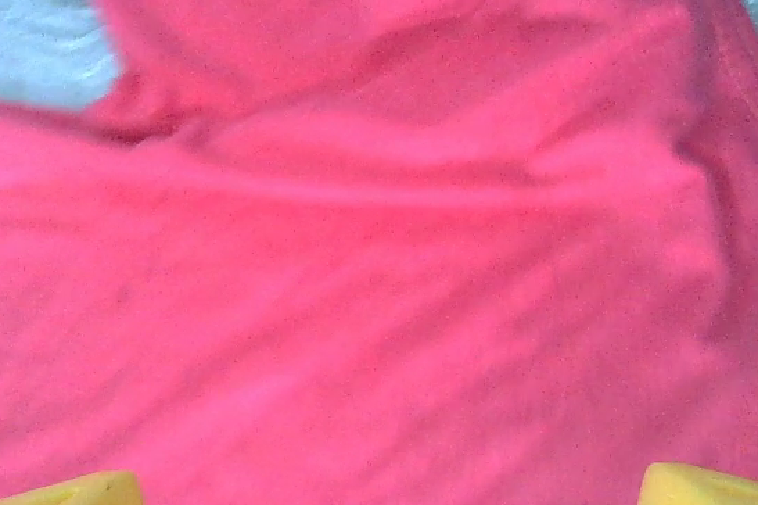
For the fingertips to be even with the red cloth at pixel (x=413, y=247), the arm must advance 0.116 m.
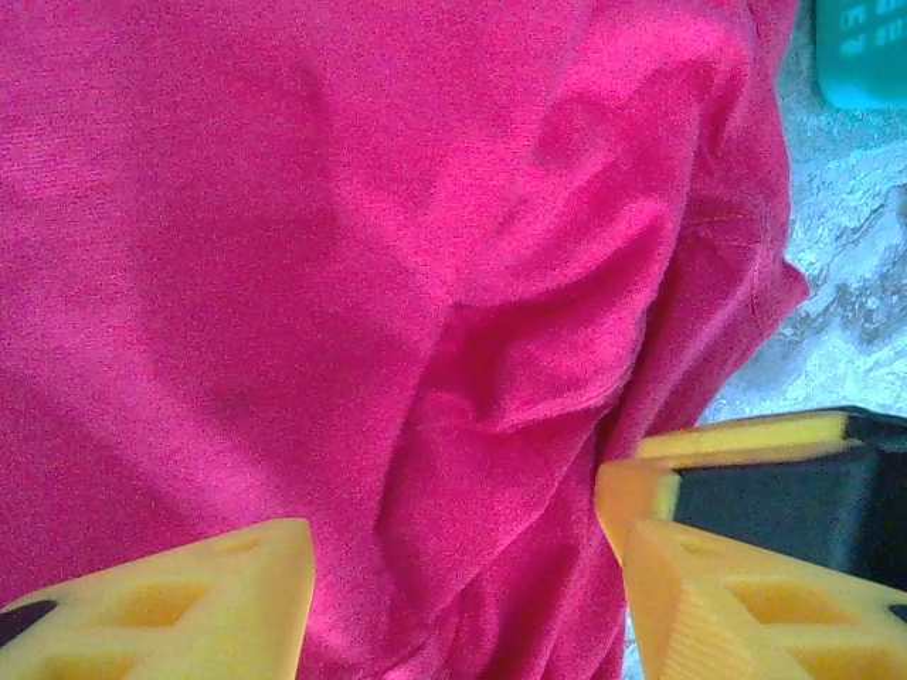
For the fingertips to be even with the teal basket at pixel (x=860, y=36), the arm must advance 0.177 m.
